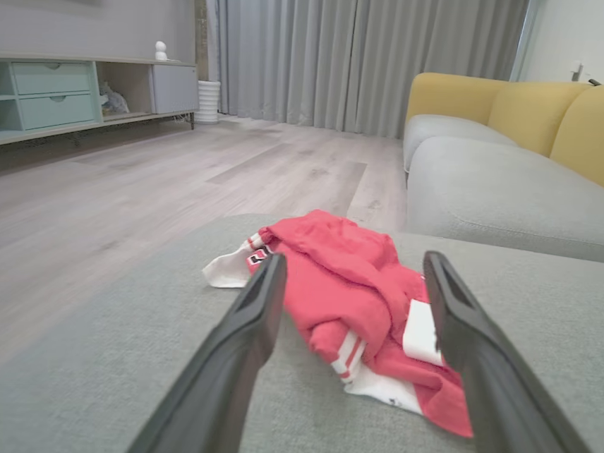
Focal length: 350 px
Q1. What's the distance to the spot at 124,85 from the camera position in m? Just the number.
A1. 2.43

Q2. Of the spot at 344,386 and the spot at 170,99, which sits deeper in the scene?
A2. spot at 170,99

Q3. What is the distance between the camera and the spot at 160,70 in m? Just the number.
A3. 2.43

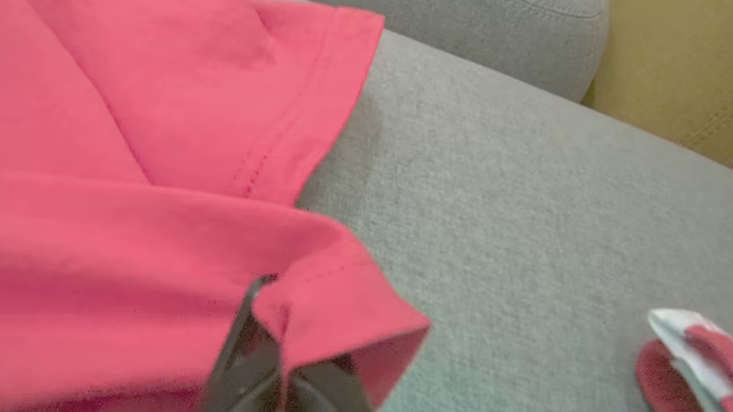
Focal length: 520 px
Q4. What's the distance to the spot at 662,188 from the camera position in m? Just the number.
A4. 0.27

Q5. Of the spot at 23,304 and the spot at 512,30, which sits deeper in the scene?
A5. spot at 512,30

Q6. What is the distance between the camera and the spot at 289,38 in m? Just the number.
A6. 0.18

